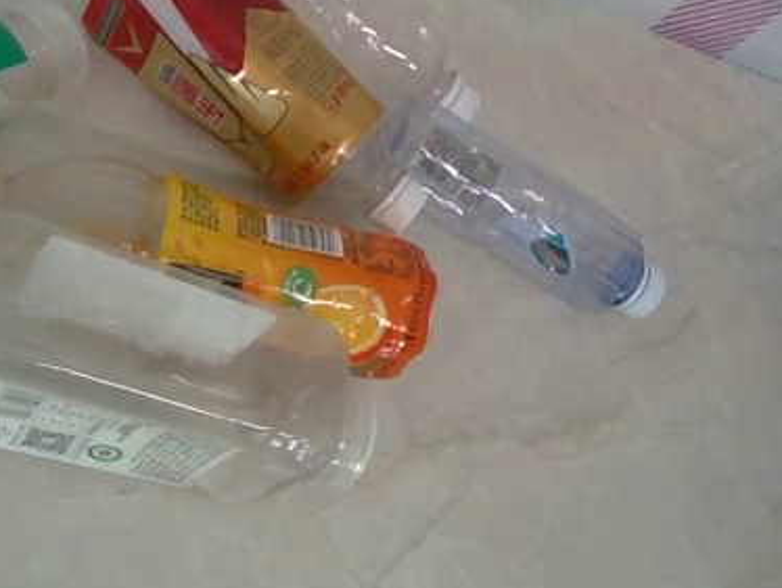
Prompt: On screen, must the orange-label bottle located at column 291, row 279 move down or up to reach the plastic bottles located at column 228, row 68?
Response: Up.

Prompt: Does shifting the gripper rightward move it away from the orange-label bottle located at column 291, row 279? True or false?
Response: True.

Prompt: Right or left? Which way must the plastic bottles located at column 228, row 68 be moved for it to appear horizontally centred in the photo?
Response: Right.

